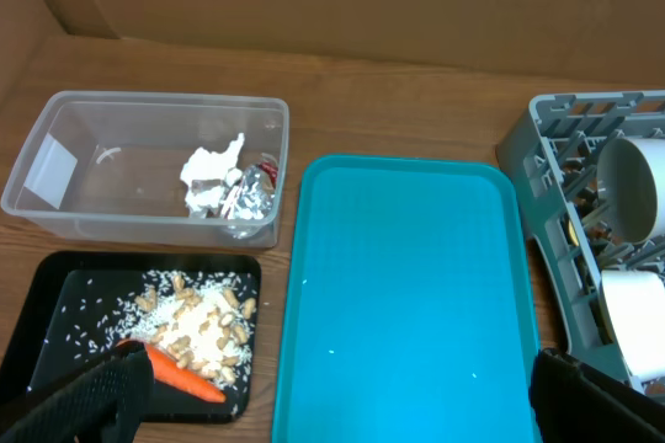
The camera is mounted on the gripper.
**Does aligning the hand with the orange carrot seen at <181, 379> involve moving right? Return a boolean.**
false

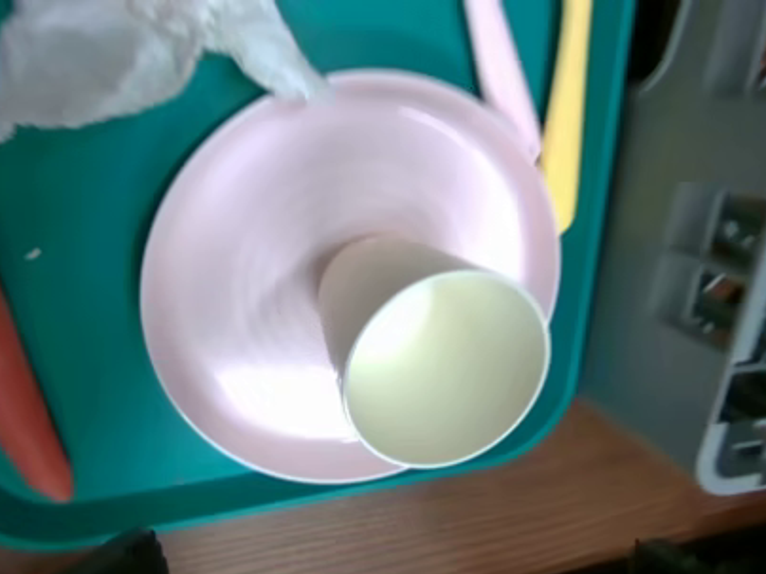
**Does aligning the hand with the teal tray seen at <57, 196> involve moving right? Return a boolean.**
false

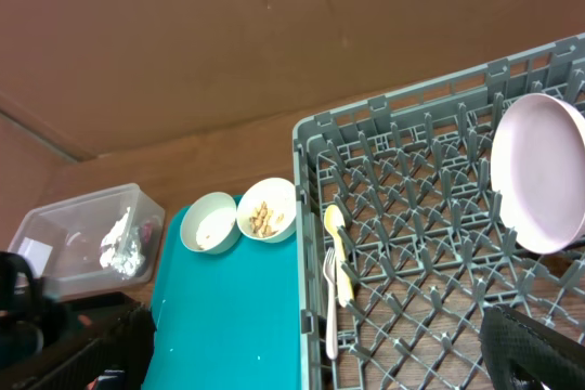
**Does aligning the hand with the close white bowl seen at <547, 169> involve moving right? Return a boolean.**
true

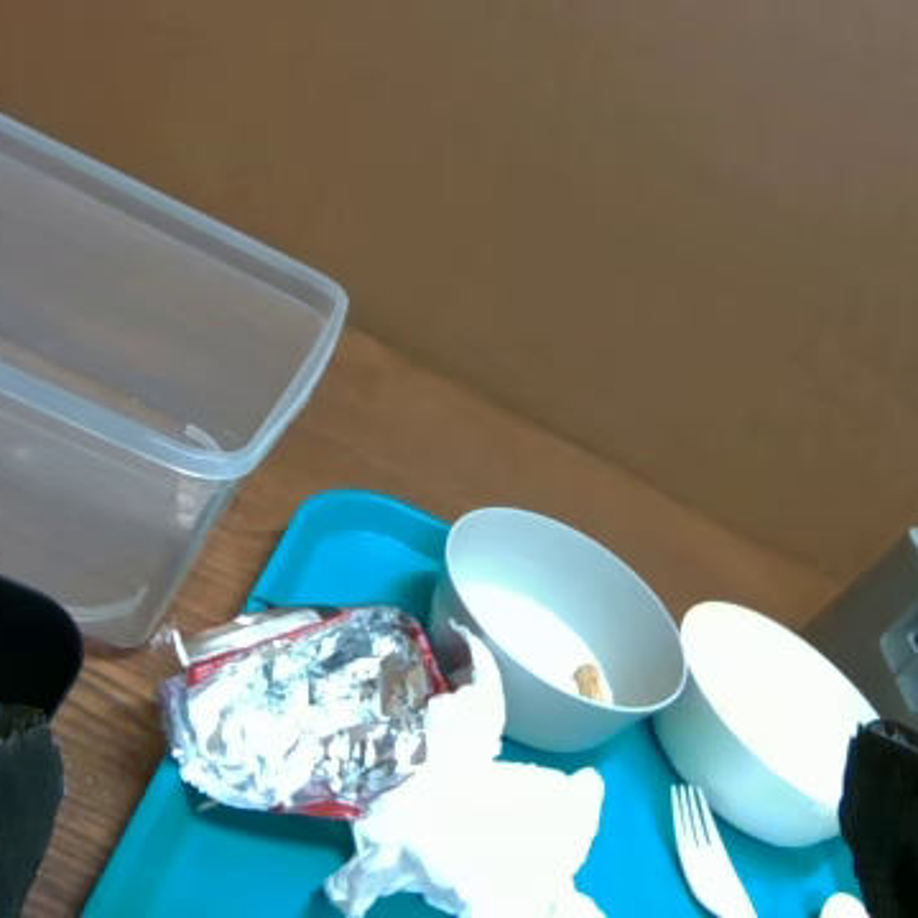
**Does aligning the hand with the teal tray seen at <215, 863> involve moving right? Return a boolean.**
false

